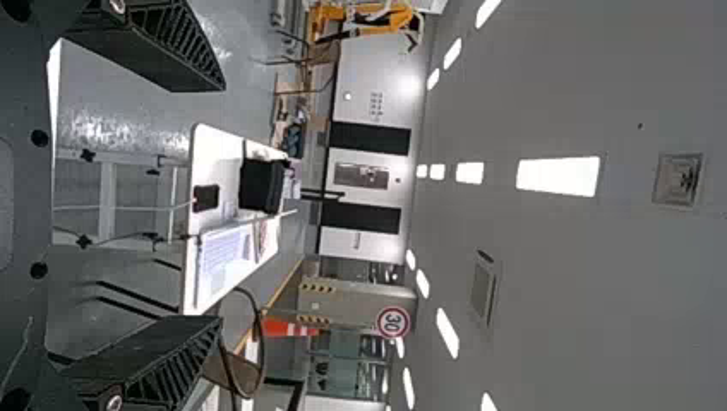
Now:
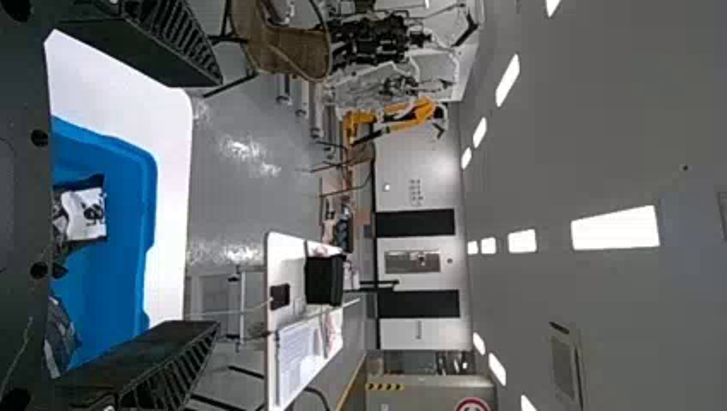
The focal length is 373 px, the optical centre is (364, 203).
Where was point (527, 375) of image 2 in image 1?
[447, 292]
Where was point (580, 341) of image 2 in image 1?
[501, 271]
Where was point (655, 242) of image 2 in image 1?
[591, 192]
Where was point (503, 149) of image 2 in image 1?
[472, 76]
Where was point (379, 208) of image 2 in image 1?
[336, 116]
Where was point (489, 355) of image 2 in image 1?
[418, 271]
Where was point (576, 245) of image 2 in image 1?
[519, 184]
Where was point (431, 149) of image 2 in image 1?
[399, 63]
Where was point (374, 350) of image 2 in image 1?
[312, 254]
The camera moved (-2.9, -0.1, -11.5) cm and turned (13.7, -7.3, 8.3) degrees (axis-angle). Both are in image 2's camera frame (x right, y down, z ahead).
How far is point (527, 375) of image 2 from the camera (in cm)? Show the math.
Same point in image 1: (447, 292)
Lens distortion: small
Corrected for the turn = (447, 292) rotated by (-13.7, 7.3, -8.3) degrees = (530, 381)
Disparity in y = 381 - 375 = 6 px, too small to triangulate
Depth: about 505.9 cm
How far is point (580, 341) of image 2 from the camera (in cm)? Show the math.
Same point in image 1: (501, 271)
Lens distortion: small
Corrected for the turn = (501, 271) rotated by (-13.7, 7.3, -8.3) degrees = (587, 349)
Disparity in y = 349 - 341 = 8 px, too small to triangulate
Depth: about 346.5 cm
